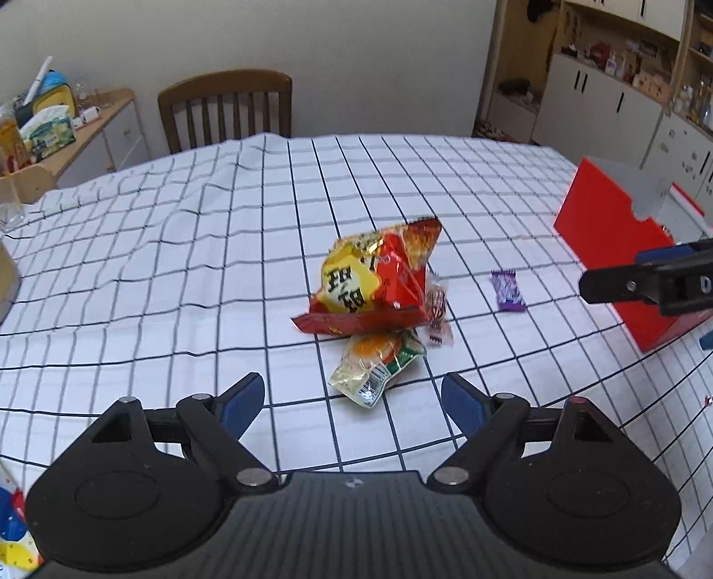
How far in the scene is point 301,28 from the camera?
792mm

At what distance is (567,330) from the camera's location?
0.259 m

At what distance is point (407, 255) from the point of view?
0.222m

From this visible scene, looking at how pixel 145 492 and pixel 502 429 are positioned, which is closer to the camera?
pixel 145 492

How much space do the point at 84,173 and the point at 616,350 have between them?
2.973ft

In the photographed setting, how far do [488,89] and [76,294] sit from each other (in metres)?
3.152

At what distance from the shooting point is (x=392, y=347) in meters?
0.203

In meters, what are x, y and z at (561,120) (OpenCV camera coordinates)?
(1.437, -1.198, 1.823)

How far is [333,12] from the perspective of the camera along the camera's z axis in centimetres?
77.3

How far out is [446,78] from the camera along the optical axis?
1033mm

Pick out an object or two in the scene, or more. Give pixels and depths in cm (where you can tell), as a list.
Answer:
- dark grid (177, 290): 26.3 cm
- puffed red-and-yellow crisp bag (372, 281): 20.0 cm
- small green-and-orange foil sachet (379, 363): 19.4 cm
- purple foil candy (507, 290): 28.4 cm
- slim clear-wrapped red-and-white sweet (437, 314)

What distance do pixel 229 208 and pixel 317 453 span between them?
277mm

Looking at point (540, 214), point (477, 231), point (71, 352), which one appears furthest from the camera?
point (540, 214)

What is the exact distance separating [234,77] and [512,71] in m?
2.611

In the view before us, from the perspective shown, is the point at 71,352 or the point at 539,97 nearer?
the point at 71,352

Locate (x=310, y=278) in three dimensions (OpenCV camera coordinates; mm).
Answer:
(-39, -9, 283)

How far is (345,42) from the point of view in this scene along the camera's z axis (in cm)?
86.3

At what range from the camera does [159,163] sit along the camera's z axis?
1.396 feet
